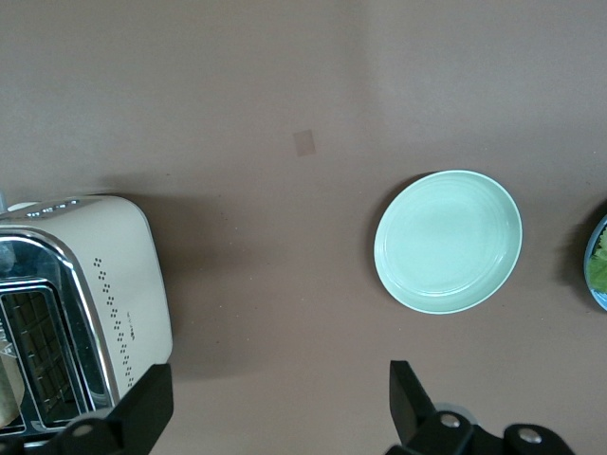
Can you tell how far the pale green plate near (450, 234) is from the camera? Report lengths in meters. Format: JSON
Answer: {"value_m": 0.496}
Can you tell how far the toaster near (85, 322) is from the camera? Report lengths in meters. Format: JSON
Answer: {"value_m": 0.316}
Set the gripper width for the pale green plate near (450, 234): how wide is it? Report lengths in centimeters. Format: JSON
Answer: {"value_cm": 19.8}
